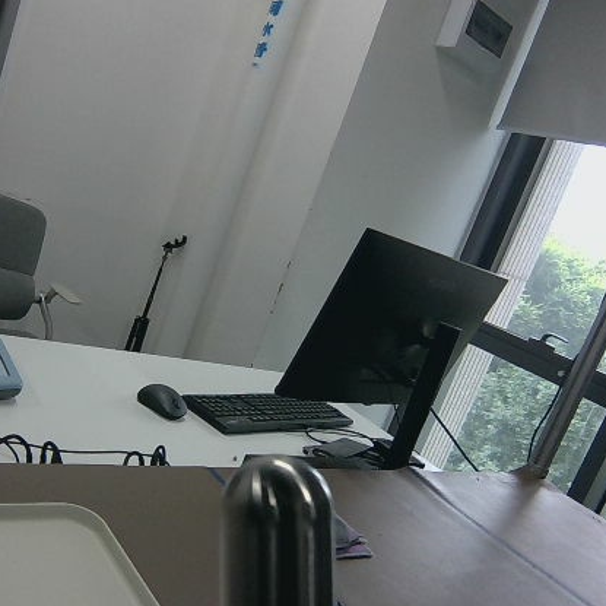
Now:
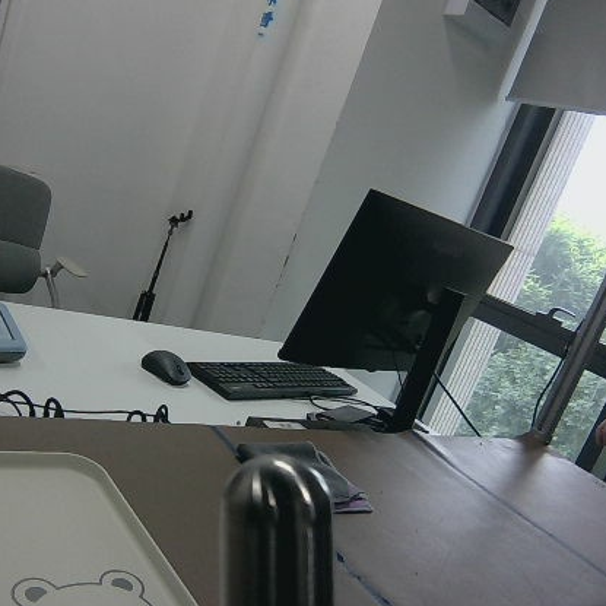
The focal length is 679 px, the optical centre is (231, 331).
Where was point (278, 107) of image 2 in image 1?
[272, 135]
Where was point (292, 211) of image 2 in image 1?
[287, 238]
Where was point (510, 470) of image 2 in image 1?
[507, 507]
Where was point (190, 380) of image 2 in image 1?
[186, 414]
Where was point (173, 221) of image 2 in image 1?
[167, 247]
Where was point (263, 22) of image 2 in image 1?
[257, 53]
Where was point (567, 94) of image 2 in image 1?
[557, 124]
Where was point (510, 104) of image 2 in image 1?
[501, 133]
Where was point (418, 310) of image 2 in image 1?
[413, 344]
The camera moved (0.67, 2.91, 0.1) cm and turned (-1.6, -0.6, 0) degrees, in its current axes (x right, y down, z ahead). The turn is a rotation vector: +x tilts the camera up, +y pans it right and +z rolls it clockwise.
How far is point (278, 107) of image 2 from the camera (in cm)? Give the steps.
Match in image 1: (272, 135)
Lens distortion: small
Without the rotation = (272, 135) rotated by (1.6, 0.6, 0) degrees = (280, 114)
Parallax in y = 114 - 107 = 7 px, too small to triangulate
Depth ≈ 258.3 cm
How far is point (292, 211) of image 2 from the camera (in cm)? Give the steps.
Match in image 1: (287, 238)
Lens distortion: small
Without the rotation = (287, 238) rotated by (1.6, 0.6, 0) degrees = (294, 219)
Parallax in y = 219 - 211 = 8 px, too small to triangulate
Depth ≈ 249.8 cm
